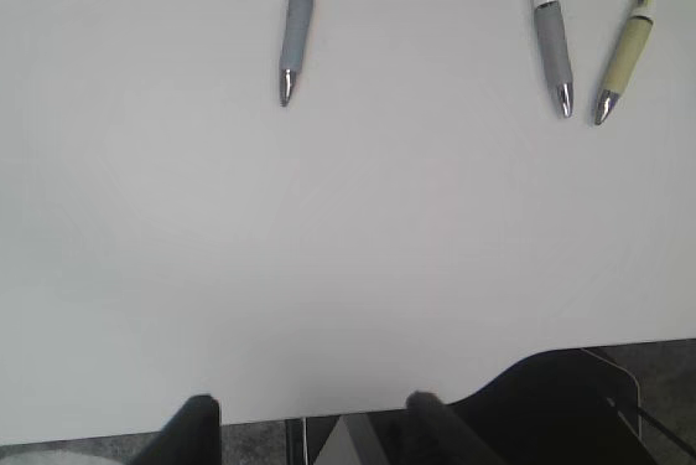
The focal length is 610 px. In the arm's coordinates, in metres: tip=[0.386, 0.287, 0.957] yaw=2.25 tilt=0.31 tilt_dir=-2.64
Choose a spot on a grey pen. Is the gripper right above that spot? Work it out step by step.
Grey pen: at (292, 58)
Going straight down, the gripper lands at: (285, 319)
Offset right in the picture ≈ 0.003 m
Offset up in the picture ≈ 0.126 m
Picture right, in the arm's axes = (cos(yaw), sin(yaw)) = (cos(2.25), sin(2.25)) = (-0.628, 0.778)
Picture up, in the arm's axes = (-sin(yaw), cos(yaw)) = (-0.778, -0.628)
Move = offset right * picture right + offset up * picture up = 0.003 * (-0.628, 0.778) + 0.126 * (-0.778, -0.628) = (-0.100, -0.077) m
New position = tip + move = (0.386, 0.287) + (-0.100, -0.077) = (0.286, 0.210) m
Distance to move = sqrt((-0.100)^2 + (-0.077)^2) = 0.126 m
Lined up (within 0.02 m)? 0.126 >= 0.02, so no
